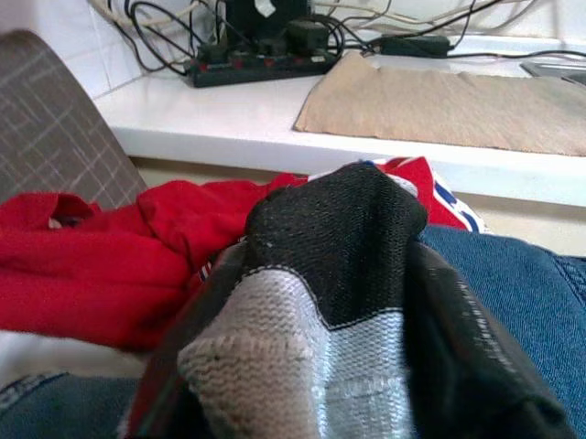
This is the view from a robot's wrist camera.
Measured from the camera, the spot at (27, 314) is 8.0 in away.
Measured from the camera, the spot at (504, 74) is 26.4 in away.
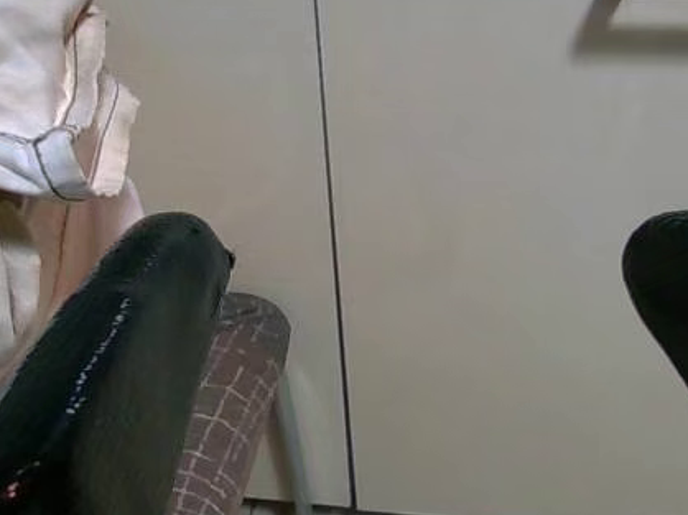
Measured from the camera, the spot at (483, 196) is 20.0 in away.
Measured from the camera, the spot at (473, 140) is 18.9 in away.
